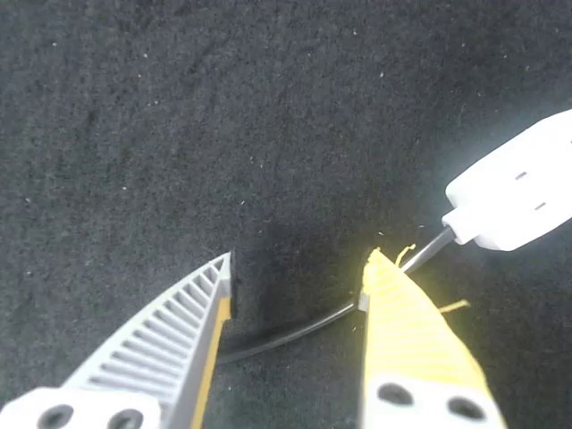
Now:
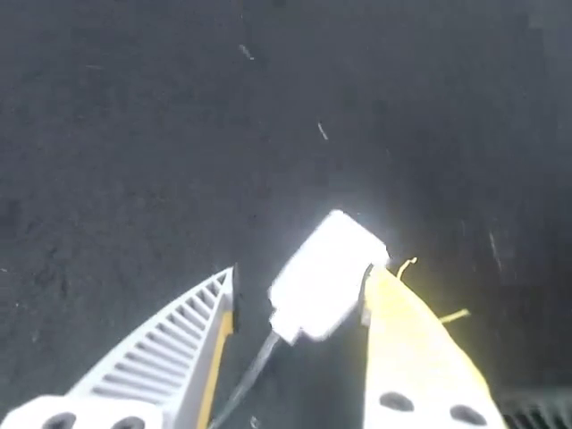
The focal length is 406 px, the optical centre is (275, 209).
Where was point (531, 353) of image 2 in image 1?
out of view
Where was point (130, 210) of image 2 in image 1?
[297, 39]
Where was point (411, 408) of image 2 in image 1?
on the gripper
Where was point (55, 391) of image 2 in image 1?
[181, 226]
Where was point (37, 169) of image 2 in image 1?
out of view
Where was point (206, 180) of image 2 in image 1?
[398, 24]
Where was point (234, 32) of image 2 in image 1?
out of view
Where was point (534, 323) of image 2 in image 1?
out of view
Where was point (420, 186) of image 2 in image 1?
out of view
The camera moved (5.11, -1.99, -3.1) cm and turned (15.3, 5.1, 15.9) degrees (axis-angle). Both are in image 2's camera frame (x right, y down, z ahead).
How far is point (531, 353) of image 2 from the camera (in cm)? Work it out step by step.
In image 1: out of view, so can't triangulate
Estimated depth ≈ 18.4 cm
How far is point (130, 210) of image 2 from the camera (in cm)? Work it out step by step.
In image 1: (297, 39)
Lens distortion: small
Without the rotation = (297, 39) rotated by (-15.3, -5.1, -15.9) degrees = (231, 160)
Parallax in x = 231 − 130 = 101 px
Pixels from centre = 231 − 275 = -44 px
Depth = (focal length × move right − pixels from centre × move ahead) ÷ parallax = (406 × 5.11 − (-44) × (-3.1)) ÷ 101 = (2074.66 − 136.4) ÷ 101 = 1938.26 ÷ 101 = 19.2 cm
